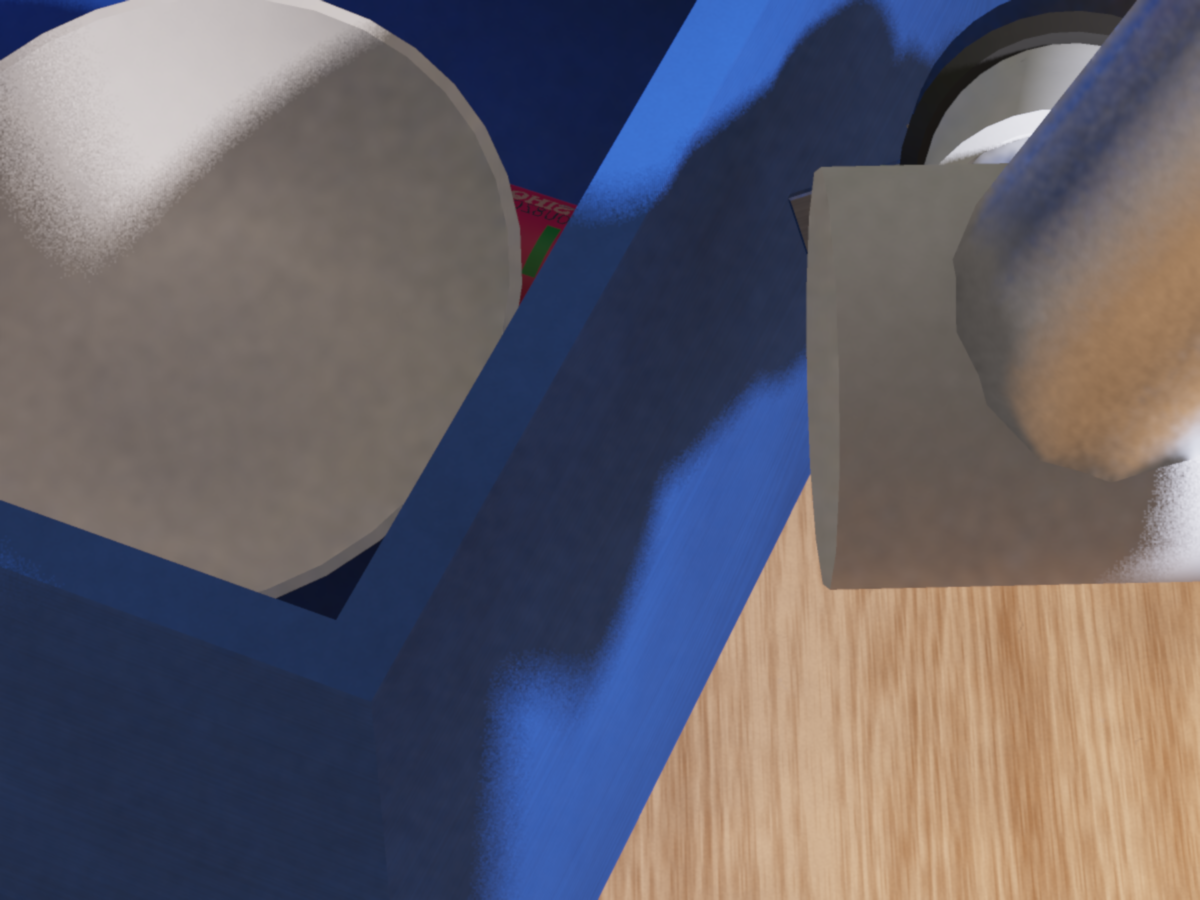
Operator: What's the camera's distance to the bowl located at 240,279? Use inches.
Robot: Roughly 35.8 inches.
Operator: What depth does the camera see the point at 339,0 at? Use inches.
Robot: Roughly 41.2 inches.
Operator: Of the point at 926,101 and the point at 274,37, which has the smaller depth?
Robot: The point at 926,101.
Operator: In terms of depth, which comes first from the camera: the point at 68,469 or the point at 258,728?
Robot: The point at 258,728.
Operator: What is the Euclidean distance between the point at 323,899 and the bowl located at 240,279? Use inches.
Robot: Roughly 9.8 inches.
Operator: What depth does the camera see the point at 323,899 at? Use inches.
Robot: Roughly 27.6 inches.
